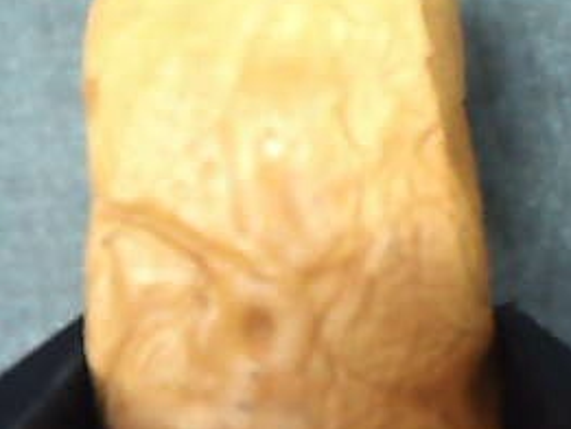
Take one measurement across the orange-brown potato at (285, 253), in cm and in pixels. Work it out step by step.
Actual size ≈ 4.3 cm
Edge pixels: (86, 263), (486, 243)
Apparent size = √((486 − 86)² + (263 − 243)²) = 400 px
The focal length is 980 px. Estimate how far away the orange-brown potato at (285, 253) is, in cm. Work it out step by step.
Distance = focal length × actual size / apparent size = 980 × 4.3 / 400 = 10.5 cm
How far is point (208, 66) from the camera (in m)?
0.103
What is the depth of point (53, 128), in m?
0.153
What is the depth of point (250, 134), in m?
0.099
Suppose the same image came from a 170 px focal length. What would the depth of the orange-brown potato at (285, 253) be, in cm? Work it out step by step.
Distance = focal length × actual size / apparent size = 170 × 4.3 / 400 = 1.8 cm
